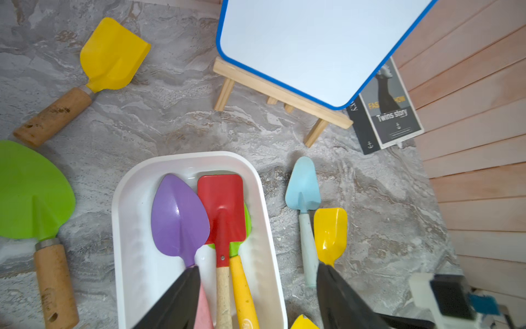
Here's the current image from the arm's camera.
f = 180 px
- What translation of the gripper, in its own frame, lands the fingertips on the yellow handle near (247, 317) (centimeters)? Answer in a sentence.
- From the current fingertip position, the yellow handle near (247, 317) is reached by moving 1 centimeter left, 17 centimeters down and 6 centimeters forward.
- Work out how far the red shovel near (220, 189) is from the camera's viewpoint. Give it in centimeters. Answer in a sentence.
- Seen from the camera, the red shovel near (220, 189) lies at a depth of 26 centimeters.
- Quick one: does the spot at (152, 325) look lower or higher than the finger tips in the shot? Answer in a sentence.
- In the shot, the spot at (152, 325) appears lower than the finger tips.
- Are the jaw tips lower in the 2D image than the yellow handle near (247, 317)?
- No.
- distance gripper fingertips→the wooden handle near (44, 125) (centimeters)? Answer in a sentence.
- The gap between the jaw tips and the wooden handle near (44, 125) is about 28 centimeters.
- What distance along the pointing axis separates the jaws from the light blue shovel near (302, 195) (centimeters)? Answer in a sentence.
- Measured along the approach axis, the fingertips are short of the light blue shovel near (302, 195) by 21 centimeters.
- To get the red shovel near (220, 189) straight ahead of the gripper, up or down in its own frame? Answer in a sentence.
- To aim directly at the red shovel near (220, 189), the end effector must shift, in its own frame, down.
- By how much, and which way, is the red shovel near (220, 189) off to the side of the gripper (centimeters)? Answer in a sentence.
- The side offset from the fingertips to the red shovel near (220, 189) works out to 5 centimeters left.
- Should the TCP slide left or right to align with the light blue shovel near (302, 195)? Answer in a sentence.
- To reach the light blue shovel near (302, 195), the hand has to go right.
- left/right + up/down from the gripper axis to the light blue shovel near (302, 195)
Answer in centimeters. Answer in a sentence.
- The sideways and vertical offset from the gripper's axis to the light blue shovel near (302, 195) is 8 centimeters right and 10 centimeters down.
